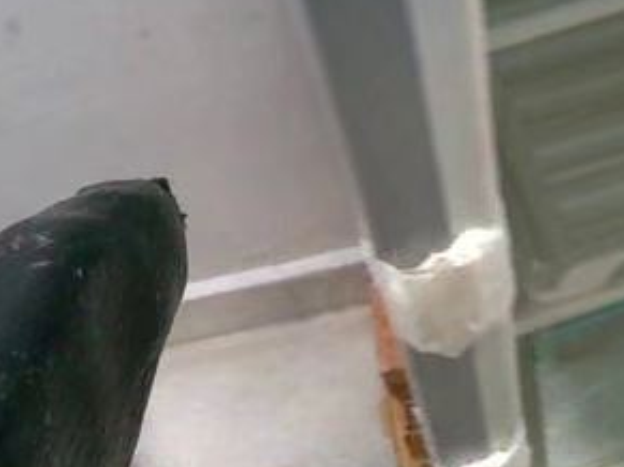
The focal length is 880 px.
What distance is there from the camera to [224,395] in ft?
3.133

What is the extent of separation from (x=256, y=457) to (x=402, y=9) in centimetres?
81.6

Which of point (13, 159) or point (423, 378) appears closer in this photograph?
point (423, 378)

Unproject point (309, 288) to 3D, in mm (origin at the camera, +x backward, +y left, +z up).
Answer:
(-947, 1, -58)

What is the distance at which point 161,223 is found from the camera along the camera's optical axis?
9.9 cm

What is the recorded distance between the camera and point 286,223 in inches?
34.49

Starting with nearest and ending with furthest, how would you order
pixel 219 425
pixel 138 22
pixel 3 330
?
pixel 3 330
pixel 138 22
pixel 219 425

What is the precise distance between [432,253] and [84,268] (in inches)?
4.62

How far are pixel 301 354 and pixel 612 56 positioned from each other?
59.2 centimetres

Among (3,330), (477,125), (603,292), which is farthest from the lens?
(603,292)

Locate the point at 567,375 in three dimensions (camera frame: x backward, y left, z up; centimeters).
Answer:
(-44.6, -13.1, -7.4)

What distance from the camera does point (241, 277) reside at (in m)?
0.928

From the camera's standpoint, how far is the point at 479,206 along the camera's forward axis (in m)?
0.185

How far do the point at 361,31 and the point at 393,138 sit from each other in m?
0.026

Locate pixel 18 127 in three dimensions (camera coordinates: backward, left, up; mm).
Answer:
(-741, 240, 88)

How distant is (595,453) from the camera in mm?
538

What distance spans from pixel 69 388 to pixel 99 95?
67.9cm

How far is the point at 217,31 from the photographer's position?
68.6 centimetres

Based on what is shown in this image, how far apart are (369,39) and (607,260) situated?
26.8 centimetres

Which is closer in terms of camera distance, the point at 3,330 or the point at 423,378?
the point at 3,330

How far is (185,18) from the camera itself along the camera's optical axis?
0.673m

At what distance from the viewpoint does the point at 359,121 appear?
15.3 centimetres

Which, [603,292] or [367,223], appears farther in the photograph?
[603,292]
